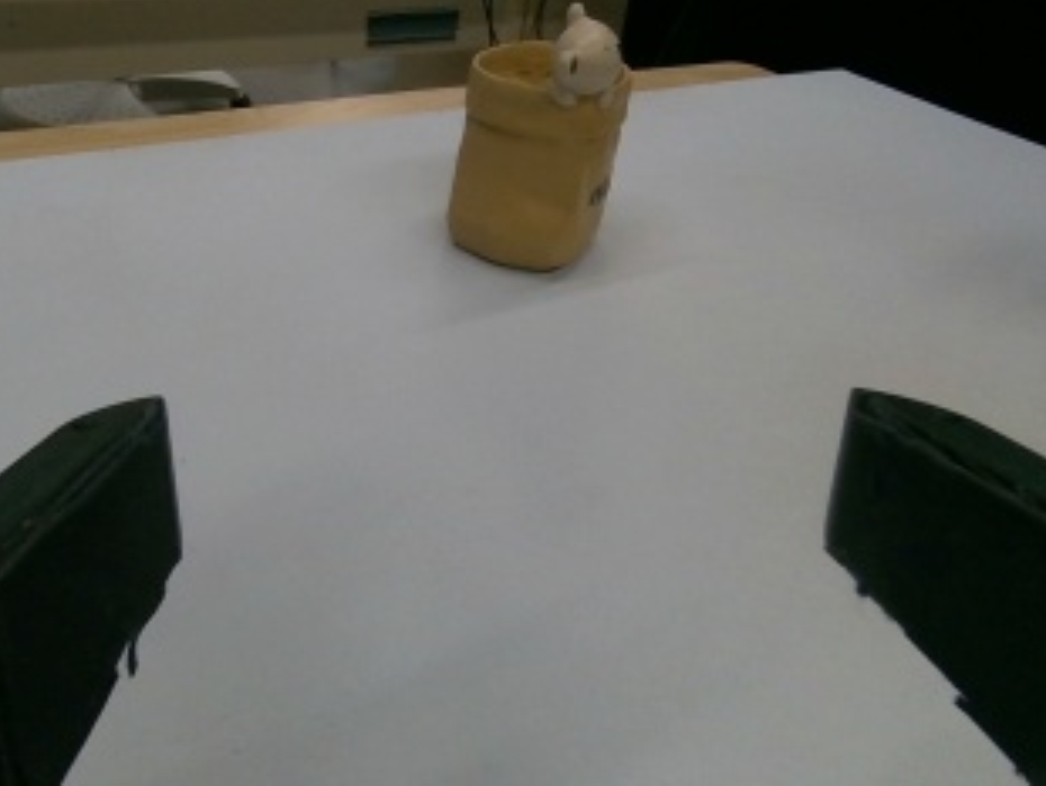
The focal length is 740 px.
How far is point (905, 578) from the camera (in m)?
0.08
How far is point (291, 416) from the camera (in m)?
0.24
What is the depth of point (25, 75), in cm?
122.0
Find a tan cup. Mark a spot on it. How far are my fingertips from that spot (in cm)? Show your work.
Where the fingertips would meet: at (488, 430), depth ~ 11.4 cm
Tan cup: at (534, 156), depth ~ 29.6 cm
Ahead = object depth - fingertip depth = 29.6 - 11.4 = 18.2 cm
Right of the fingertips ~ 3.4 cm
Down from the fingertips ~ -9.9 cm
Straight-line distance = sqrt(ahead**2 + right**2 + down**2) = sqrt(18.2**2 + 3.4**2 + (-9.9)**2) = 21.0 cm
